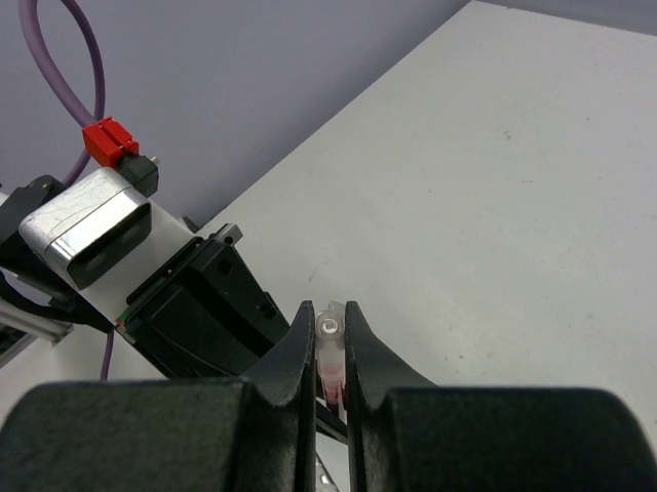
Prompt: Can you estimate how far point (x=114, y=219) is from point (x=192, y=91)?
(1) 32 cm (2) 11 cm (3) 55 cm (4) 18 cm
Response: 3

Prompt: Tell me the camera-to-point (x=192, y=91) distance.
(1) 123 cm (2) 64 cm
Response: 2

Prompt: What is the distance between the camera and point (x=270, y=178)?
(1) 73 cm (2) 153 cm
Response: 1

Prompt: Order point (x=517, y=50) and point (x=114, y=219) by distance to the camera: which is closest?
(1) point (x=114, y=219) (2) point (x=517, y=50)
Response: 1

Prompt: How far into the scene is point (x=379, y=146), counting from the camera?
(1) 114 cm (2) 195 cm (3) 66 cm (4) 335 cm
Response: 3

